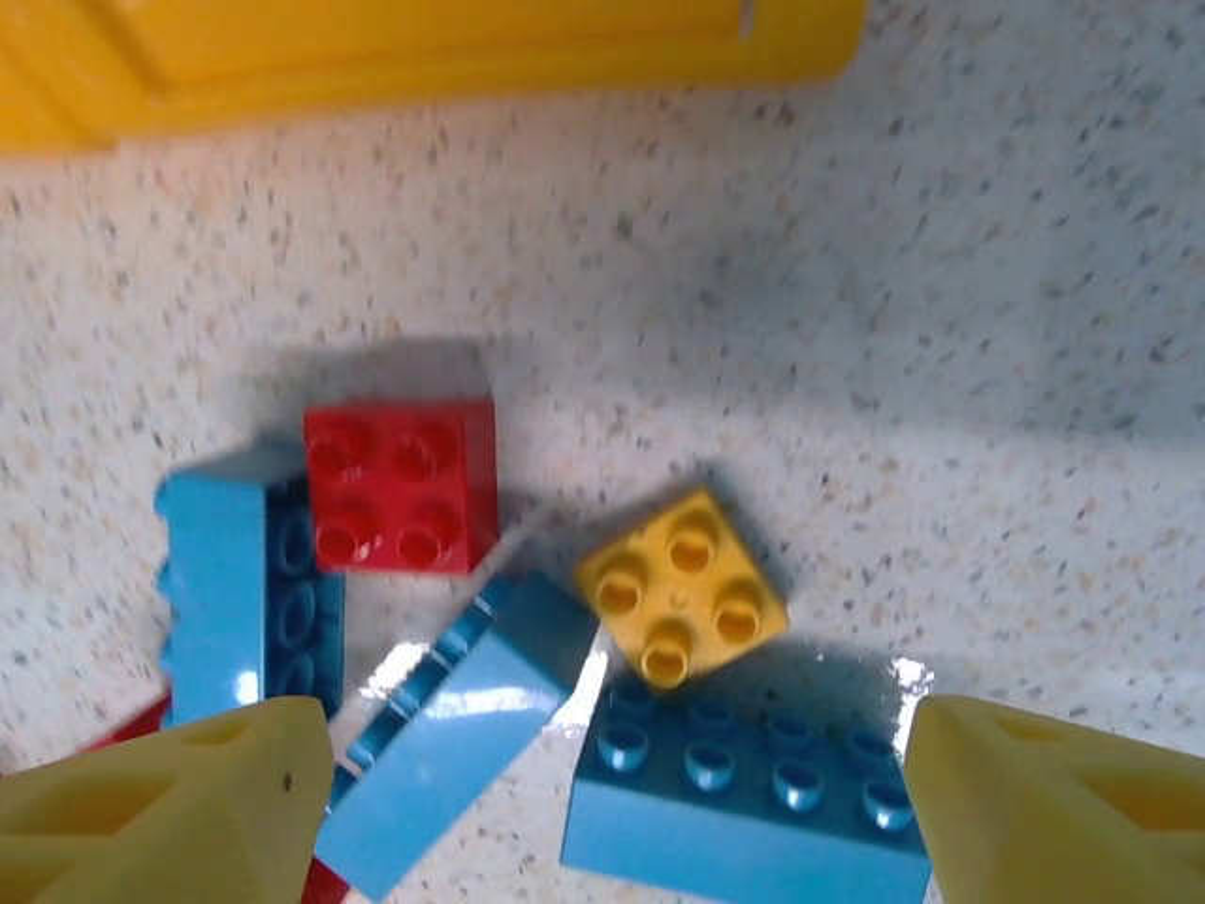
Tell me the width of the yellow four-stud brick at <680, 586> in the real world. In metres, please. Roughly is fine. around 0.03 metres
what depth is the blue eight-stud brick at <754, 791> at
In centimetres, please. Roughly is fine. around 13 centimetres
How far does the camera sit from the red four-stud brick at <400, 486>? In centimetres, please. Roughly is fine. around 14 centimetres
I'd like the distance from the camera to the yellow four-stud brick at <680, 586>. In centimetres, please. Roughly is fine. around 14 centimetres
